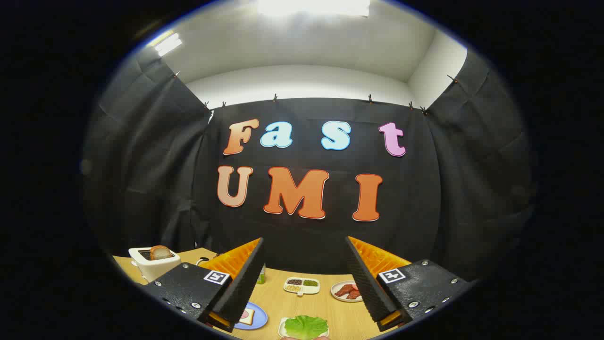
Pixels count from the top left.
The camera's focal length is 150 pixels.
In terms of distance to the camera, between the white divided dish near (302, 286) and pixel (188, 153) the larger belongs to pixel (188, 153).
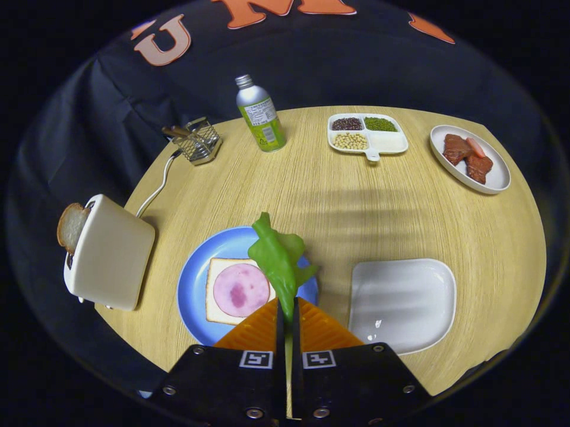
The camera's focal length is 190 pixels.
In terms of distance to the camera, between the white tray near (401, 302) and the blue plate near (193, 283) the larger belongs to the blue plate.
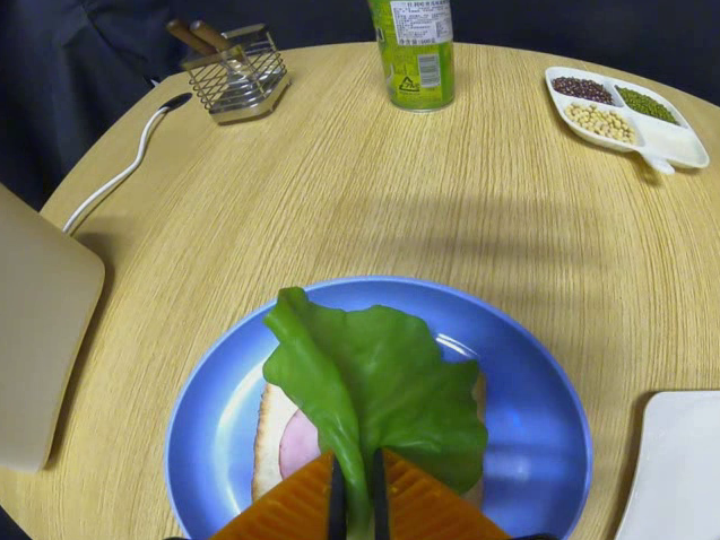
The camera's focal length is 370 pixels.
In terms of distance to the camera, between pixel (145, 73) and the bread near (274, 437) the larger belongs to pixel (145, 73).
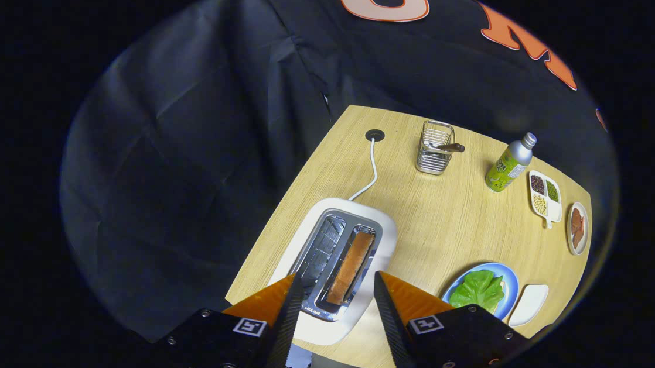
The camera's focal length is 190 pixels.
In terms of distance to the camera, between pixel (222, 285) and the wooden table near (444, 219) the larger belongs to pixel (222, 285).
